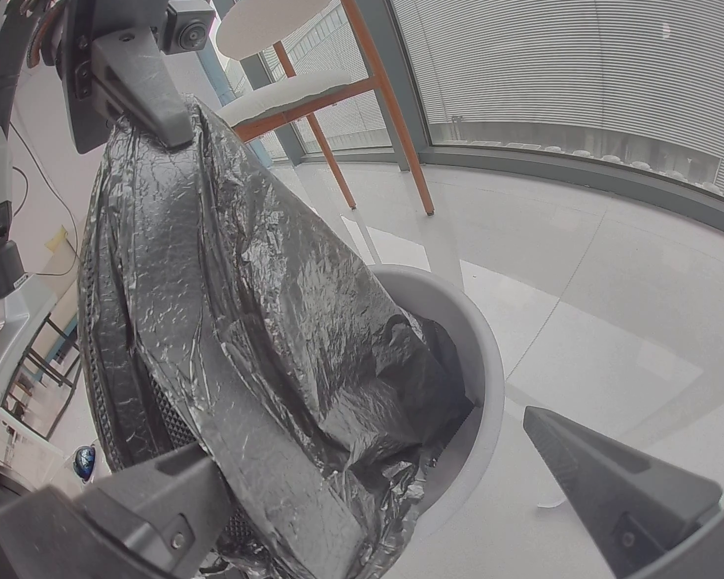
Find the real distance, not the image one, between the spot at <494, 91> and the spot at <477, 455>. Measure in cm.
roughly 101.0cm

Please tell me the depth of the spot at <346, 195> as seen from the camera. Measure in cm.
Roughly 92.7cm from the viewpoint.

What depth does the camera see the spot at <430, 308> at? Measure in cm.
Roughly 20.9cm.

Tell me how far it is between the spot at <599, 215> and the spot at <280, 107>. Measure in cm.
Roughly 73.3cm.

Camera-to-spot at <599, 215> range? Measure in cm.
It's 45.0cm away.

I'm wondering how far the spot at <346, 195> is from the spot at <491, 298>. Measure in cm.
Somewhere around 68.4cm.

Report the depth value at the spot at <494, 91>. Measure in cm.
About 65.1cm from the camera.

